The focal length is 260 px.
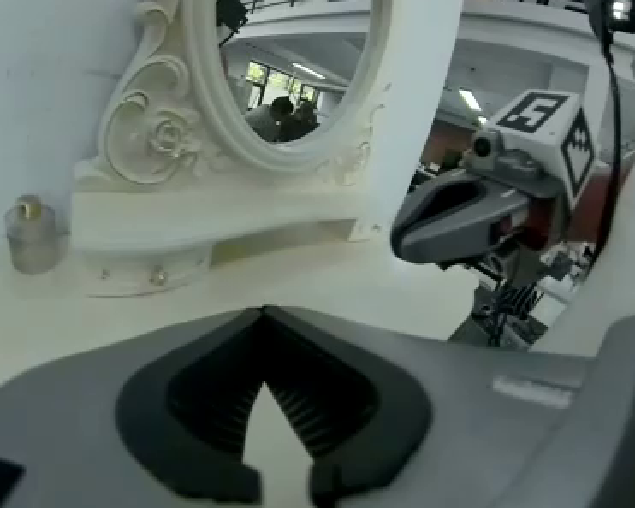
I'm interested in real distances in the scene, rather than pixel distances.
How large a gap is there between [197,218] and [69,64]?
0.30 metres

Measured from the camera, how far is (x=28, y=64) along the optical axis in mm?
135

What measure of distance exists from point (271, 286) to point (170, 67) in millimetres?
380

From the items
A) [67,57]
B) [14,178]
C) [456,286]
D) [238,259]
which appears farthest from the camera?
[456,286]

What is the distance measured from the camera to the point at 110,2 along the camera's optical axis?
16.2 cm

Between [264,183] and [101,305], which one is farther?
[264,183]

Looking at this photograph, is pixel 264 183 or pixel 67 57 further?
pixel 264 183

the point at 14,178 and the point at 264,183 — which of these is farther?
the point at 264,183

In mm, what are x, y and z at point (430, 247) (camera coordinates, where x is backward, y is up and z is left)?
(-198, 3, -85)

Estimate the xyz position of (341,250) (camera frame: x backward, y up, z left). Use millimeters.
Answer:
(-654, 8, -59)

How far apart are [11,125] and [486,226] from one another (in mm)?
552

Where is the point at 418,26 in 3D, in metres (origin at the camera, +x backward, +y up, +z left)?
(-0.631, 0.687, -0.374)

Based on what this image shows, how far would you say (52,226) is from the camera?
0.756 feet

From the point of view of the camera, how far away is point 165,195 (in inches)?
13.54

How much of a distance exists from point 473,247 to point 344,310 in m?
0.30

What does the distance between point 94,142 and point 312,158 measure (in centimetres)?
44.1

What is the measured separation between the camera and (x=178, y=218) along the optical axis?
1.052 feet

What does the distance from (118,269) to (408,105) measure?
95.9cm

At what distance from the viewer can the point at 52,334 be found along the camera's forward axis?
197 mm

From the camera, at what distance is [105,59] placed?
0.21 m

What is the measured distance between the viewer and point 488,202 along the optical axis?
0.20m

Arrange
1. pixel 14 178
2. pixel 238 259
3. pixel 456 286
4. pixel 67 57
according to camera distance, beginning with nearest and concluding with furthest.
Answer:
1. pixel 67 57
2. pixel 14 178
3. pixel 238 259
4. pixel 456 286

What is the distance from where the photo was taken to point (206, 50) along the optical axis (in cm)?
25.0
